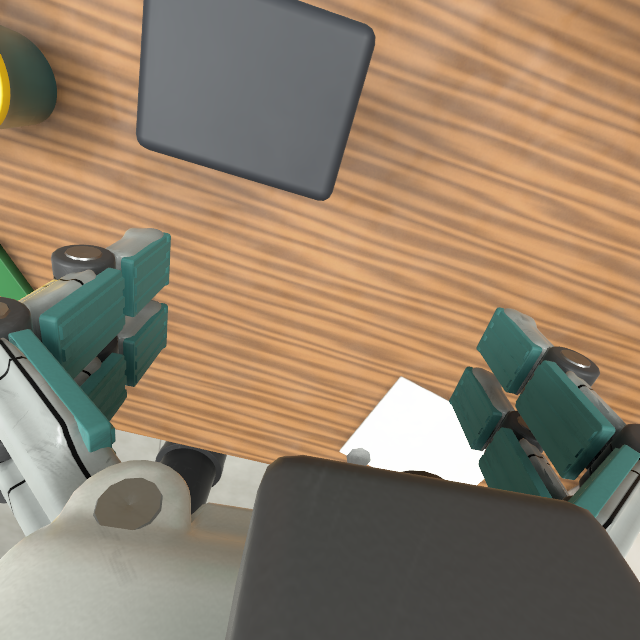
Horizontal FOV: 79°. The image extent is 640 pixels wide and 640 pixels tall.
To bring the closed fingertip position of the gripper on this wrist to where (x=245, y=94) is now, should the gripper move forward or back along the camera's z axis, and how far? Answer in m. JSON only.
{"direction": "forward", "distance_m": 0.076}

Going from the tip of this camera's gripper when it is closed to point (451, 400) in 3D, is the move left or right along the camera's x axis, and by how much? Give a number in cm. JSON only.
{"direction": "right", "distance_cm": 5.4}

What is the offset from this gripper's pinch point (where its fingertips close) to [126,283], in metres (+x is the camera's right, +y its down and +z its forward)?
(-0.059, -0.013, -0.038)

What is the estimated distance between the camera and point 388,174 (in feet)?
1.320

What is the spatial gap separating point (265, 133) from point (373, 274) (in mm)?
246

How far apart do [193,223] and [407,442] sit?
1.368 ft

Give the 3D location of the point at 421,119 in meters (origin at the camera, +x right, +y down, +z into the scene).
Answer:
(0.100, -0.198, 0.379)

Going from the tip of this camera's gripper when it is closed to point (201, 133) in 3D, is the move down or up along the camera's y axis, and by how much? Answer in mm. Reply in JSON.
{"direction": "up", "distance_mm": 117}

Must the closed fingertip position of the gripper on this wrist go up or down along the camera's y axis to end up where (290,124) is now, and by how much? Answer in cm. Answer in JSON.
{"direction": "up", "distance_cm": 12.1}

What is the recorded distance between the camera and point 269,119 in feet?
0.759

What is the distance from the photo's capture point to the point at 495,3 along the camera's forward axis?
1.103 feet

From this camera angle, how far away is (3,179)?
417mm

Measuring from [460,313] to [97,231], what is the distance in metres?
0.439

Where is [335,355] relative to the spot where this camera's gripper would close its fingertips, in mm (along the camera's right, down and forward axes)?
(18, 44, 356)

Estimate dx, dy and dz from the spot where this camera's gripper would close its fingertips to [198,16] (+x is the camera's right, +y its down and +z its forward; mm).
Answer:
(-69, -168, 60)

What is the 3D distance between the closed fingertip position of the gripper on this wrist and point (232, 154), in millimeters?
151

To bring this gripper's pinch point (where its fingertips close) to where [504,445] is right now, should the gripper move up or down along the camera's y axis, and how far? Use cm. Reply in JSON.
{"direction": "down", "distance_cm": 3.8}

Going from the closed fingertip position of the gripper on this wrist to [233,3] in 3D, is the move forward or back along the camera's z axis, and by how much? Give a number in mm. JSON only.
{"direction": "forward", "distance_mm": 57}

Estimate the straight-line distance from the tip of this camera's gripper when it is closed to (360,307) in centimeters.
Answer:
32.7

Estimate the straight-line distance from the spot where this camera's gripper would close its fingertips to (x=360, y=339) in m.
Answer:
0.348
